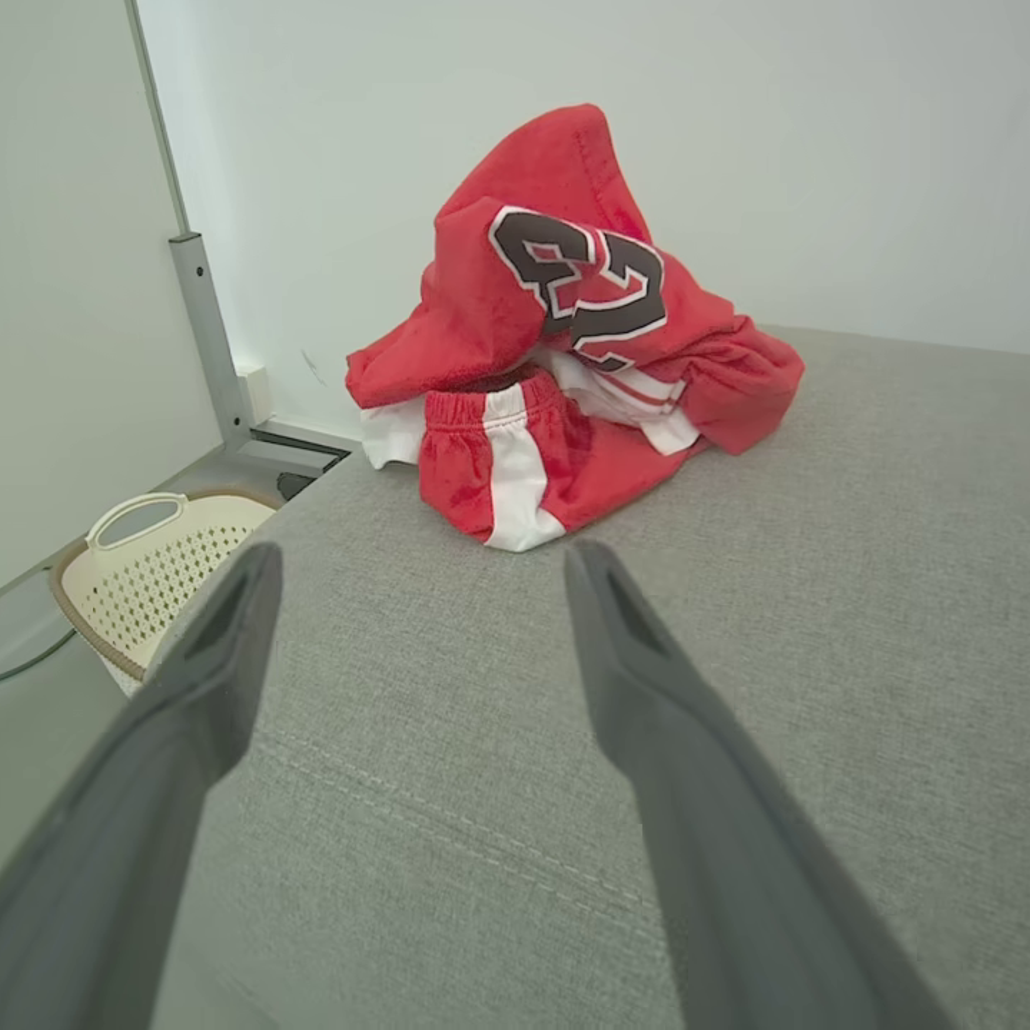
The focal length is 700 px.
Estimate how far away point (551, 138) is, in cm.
35.6
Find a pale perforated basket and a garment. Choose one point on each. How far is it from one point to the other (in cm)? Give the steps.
Pale perforated basket: at (123, 577), depth ≈ 78.9 cm
Garment: at (557, 298), depth ≈ 30.4 cm
Gap across the image ≈ 41.9 cm
Depth gap = 78.9 - 30.4 = 48.5 cm
Total distance = √(gap across the image² + depth gap²) = √(41.9² + 48.5²) = 64.1 cm
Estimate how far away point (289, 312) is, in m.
0.988
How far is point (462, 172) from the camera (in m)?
0.764
